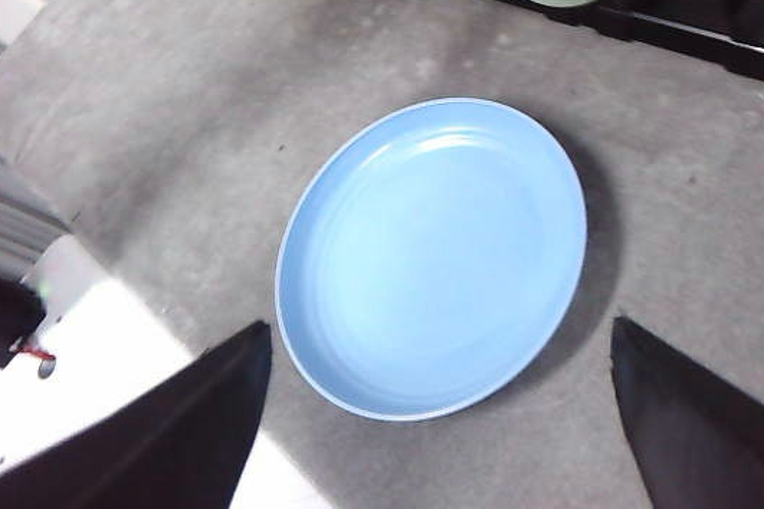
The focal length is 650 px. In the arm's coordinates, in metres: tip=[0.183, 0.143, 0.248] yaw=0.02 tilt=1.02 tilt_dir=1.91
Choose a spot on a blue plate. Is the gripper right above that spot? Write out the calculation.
Blue plate: pixel (432, 248)
Spot straight below the gripper: (660, 497)
Error right in the picture ≈ -0.107 m
Error up in the picture ≈ 0.139 m
Picture right, in the arm's axes = (cos(yaw), sin(yaw)) = (cos(0.02), sin(0.02)) = (1.000, 0.020)
Picture up, in the arm's axes = (-sin(yaw), cos(yaw)) = (-0.020, 1.000)
Move = error right × picture right + error up × picture up = -0.107 × (1.000, 0.020) + 0.139 × (-0.020, 1.000) = (-0.110, 0.137) m
Goal = tip + move = (0.183, 0.143) + (-0.110, 0.137) = (0.073, 0.280) m
Length of the move = √((-0.110)² + 0.137²) = 0.176 m
Lined up (within 0.02 m)? 0.176 ≥ 0.02, so no
